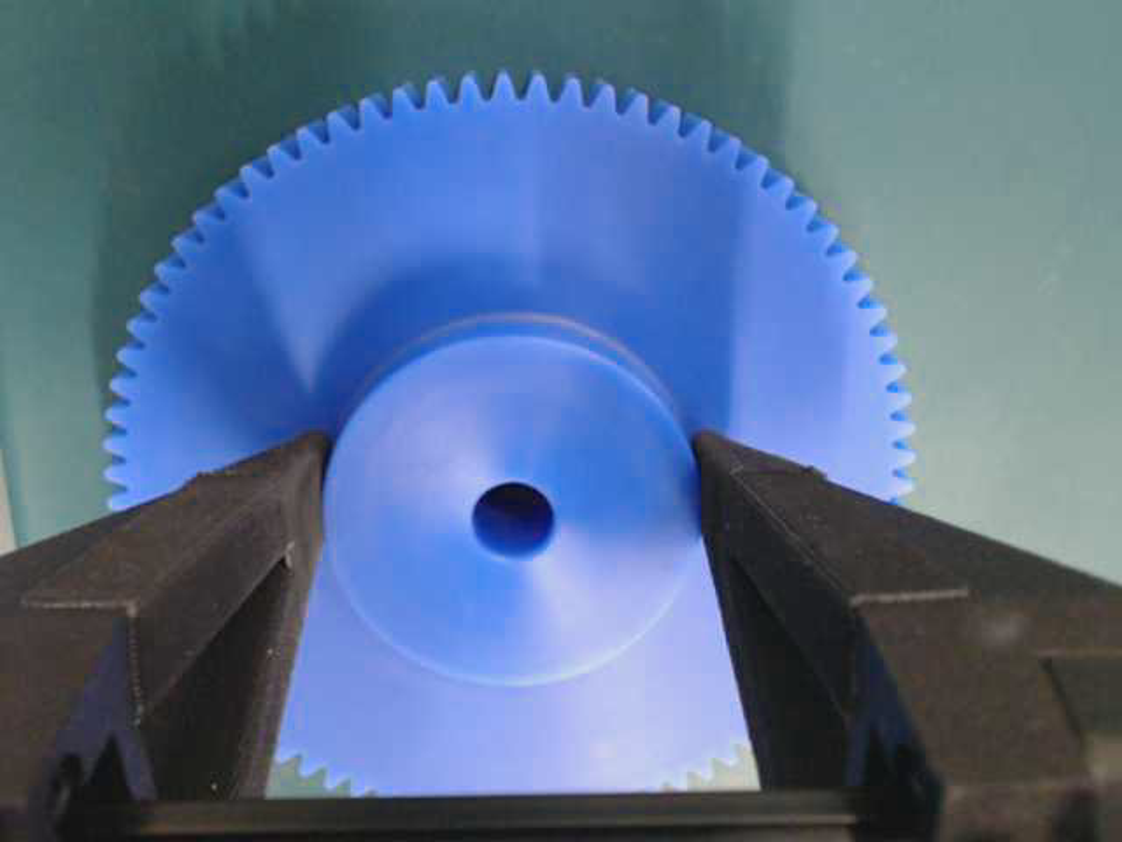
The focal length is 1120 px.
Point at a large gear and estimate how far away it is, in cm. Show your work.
Pixel: (525, 297)
Opposite edges: (107, 441), (909, 425)
Size in pixels = sqrt((909 - 107)**2 + (441 - 425)**2) = 802 px
Actual size ~ 11.7 cm
Depth = focal length * actual size / size in pixels = 1120 * 11.7 / 802 = 16.3 cm
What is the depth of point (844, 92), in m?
0.158
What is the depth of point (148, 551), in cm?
11.3
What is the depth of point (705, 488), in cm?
15.8
